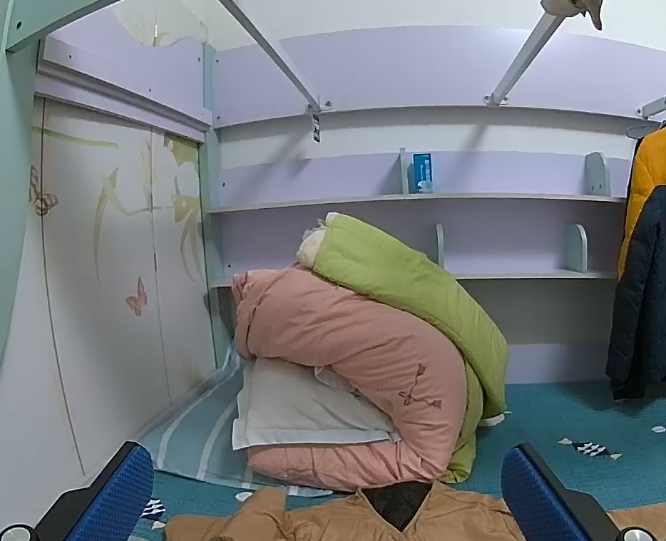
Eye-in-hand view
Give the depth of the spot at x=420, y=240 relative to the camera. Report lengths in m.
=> Approx. 1.320 m
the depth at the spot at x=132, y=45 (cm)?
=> Approx. 92.9 cm
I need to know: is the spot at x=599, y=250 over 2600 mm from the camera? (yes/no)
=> No
